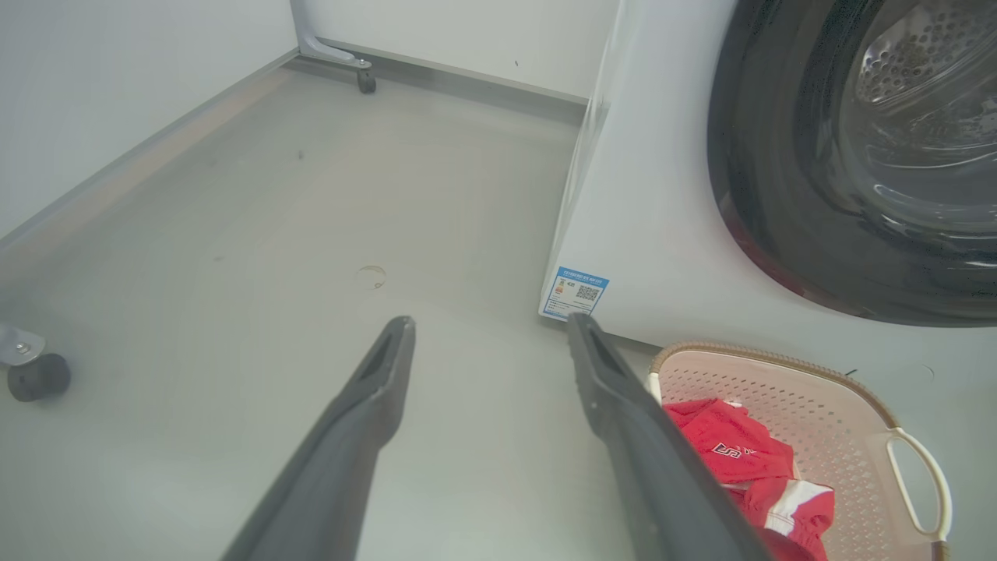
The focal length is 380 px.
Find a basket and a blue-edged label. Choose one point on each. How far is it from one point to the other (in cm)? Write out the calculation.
Basket: pixel (822, 414), depth ≈ 46.4 cm
Blue-edged label: pixel (572, 297), depth ≈ 54.0 cm
Offset across the image ≈ 33.5 cm
Depth offset = 54.0 - 46.4 = 7.6 cm
Straight-line distance = √(offset across the image² + depth offset²) = √(33.5² + 7.6²) = 34.4 cm
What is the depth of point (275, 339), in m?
0.549
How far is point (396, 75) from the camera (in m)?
1.078
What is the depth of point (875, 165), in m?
0.314
